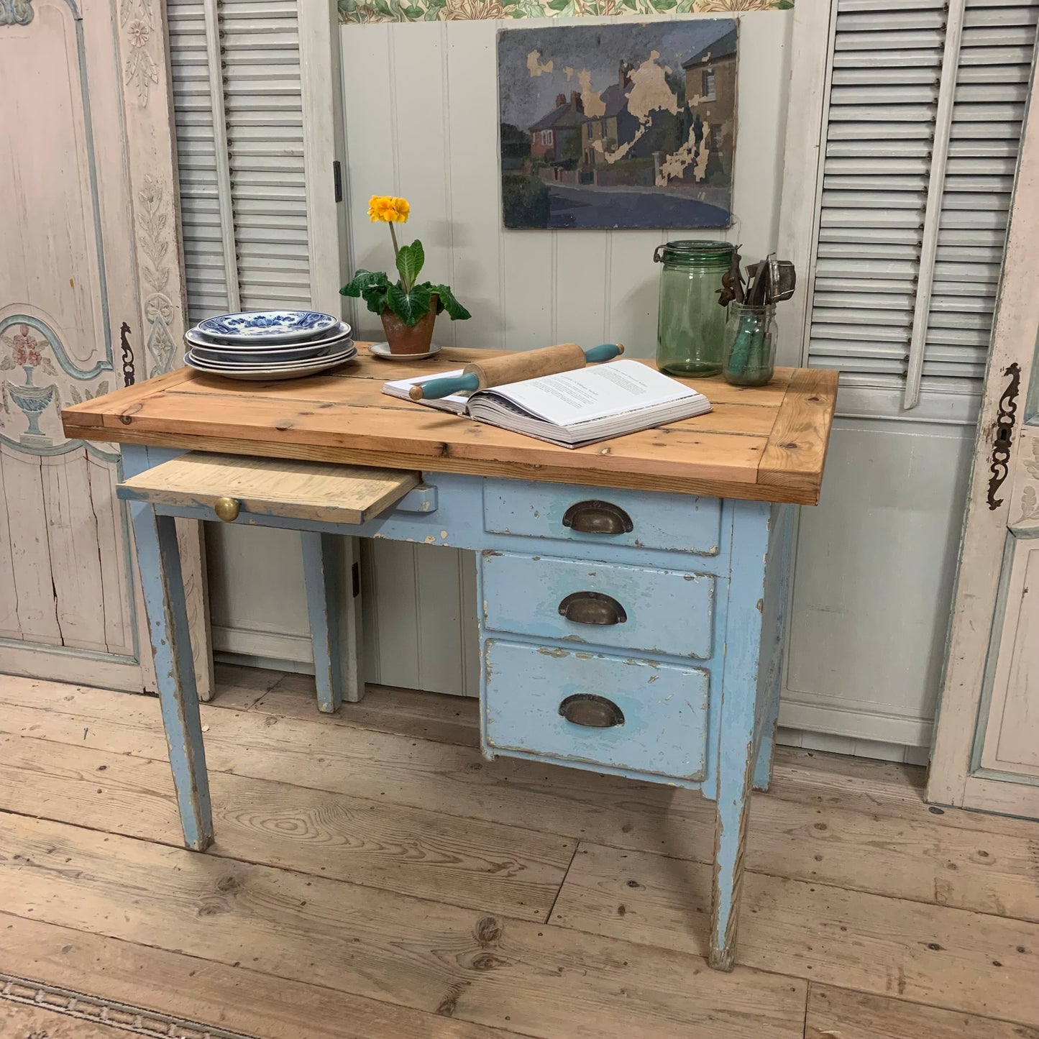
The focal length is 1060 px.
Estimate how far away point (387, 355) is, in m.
2.184
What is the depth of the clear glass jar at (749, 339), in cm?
189.3
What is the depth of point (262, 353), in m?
1.998
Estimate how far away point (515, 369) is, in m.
1.811
